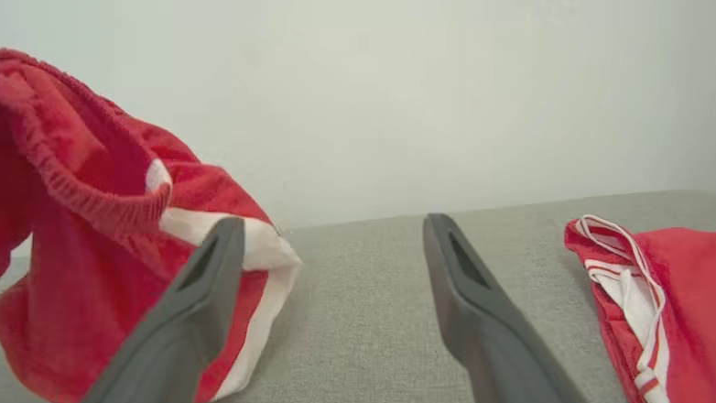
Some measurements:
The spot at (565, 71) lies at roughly 0.604 m from the camera.
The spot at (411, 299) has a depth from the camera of 0.350 m.
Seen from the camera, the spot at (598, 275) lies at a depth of 0.306 m.
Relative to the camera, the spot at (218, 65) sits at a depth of 0.634 m.
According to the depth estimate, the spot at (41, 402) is 0.300 m from the camera.
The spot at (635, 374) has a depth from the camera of 0.240 m.
